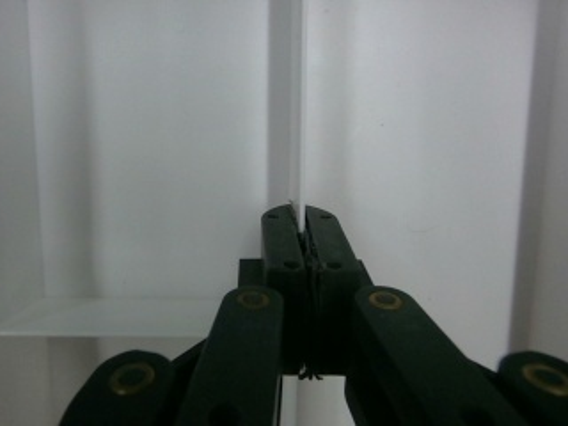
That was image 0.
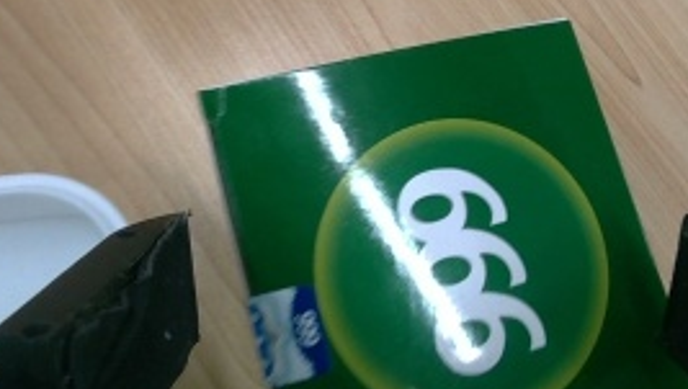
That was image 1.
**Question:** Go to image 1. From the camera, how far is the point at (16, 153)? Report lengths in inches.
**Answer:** 6.8

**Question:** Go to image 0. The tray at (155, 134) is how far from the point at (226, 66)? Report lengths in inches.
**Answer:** 1.9

